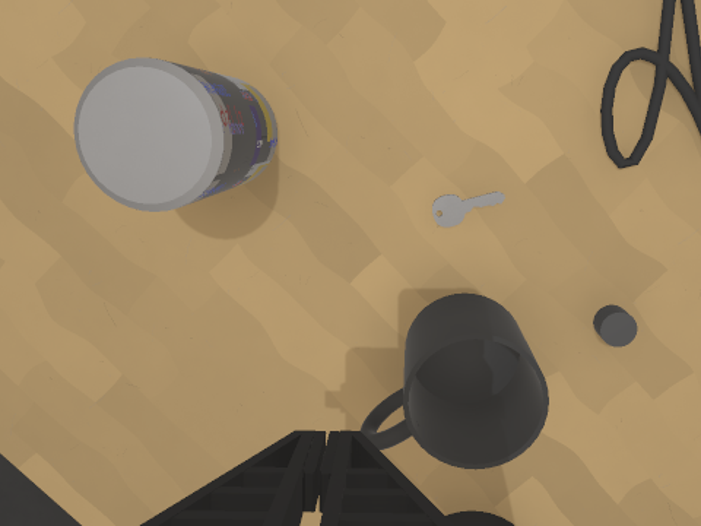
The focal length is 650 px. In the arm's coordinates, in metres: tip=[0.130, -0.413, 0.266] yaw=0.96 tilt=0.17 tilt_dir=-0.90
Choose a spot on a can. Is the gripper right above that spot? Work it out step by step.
Can: pixel (171, 133)
Where the gripper would land: (385, 228)
Error right in the image ≈ -0.088 m
Error up in the image ≈ 0.059 m
Image right, in the arm's axes = (cos(yaw), sin(yaw)) = (cos(0.96), sin(0.96)) = (0.574, 0.819)
Image up, in the arm's axes = (-sin(yaw), cos(yaw)) = (-0.819, 0.574)
Move = error right · image right + error up · image up = -0.088 · (0.574, 0.819) + 0.059 · (-0.819, 0.574) = (-0.099, -0.038) m
Target = tip + move = (0.130, -0.413) + (-0.099, -0.038) = (0.031, -0.451) m
Distance to move = √((-0.099)² + (-0.038)²) = 0.106 m
Lined up (within 0.02 m)? 0.106 ≥ 0.02, so no
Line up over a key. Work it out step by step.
Key: pixel (460, 206)
Where the gripper would land: (385, 228)
Error right in the image ≈ 0.046 m
Error up in the image ≈ 0.016 m
Image right, in the arm's axes = (cos(yaw), sin(yaw)) = (cos(0.96), sin(0.96)) = (0.574, 0.819)
Image up, in the arm's axes = (-sin(yaw), cos(yaw)) = (-0.819, 0.574)
Move = error right · image right + error up · image up = 0.046 · (0.574, 0.819) + 0.016 · (-0.819, 0.574) = (0.013, 0.047) m
Target = tip + move = (0.130, -0.413) + (0.013, 0.047) = (0.143, -0.366) m
Distance to move = √(0.013² + 0.047²) = 0.049 m
Already lined up (within 0.02 m)? 0.049 ≥ 0.02, so no
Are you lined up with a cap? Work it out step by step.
Cap: pixel (615, 326)
Where the gripper would land: (385, 228)
Error right in the image ≈ 0.143 m
Error up in the image ≈ -0.054 m
Image right, in the arm's axes = (cos(yaw), sin(yaw)) = (cos(0.96), sin(0.96)) = (0.574, 0.819)
Image up, in the arm's axes = (-sin(yaw), cos(yaw)) = (-0.819, 0.574)
Move = error right · image right + error up · image up = 0.143 · (0.574, 0.819) + (-0.054) · (-0.819, 0.574) = (0.126, 0.086) m
Target = tip + move = (0.130, -0.413) + (0.126, 0.086) = (0.256, -0.327) m
Distance to move = √(0.126² + 0.086²) = 0.153 m
Lined up (within 0.02 m)? 0.153 ≥ 0.02, so no
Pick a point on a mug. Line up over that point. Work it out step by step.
Mug: pixel (465, 386)
Where the gripper would land: (385, 228)
Error right in the image ≈ 0.054 m
Error up in the image ≈ -0.101 m
Image right, in the arm's axes = (cos(yaw), sin(yaw)) = (cos(0.96), sin(0.96)) = (0.574, 0.819)
Image up, in the arm's axes = (-sin(yaw), cos(yaw)) = (-0.819, 0.574)
Move = error right · image right + error up · image up = 0.054 · (0.574, 0.819) + (-0.101) · (-0.819, 0.574) = (0.114, -0.014) m
Target = tip + move = (0.130, -0.413) + (0.114, -0.014) = (0.244, -0.427) m
Distance to move = √(0.114² + (-0.014)²) = 0.115 m
Already lined up (within 0.02 m)? 0.115 ≥ 0.02, so no
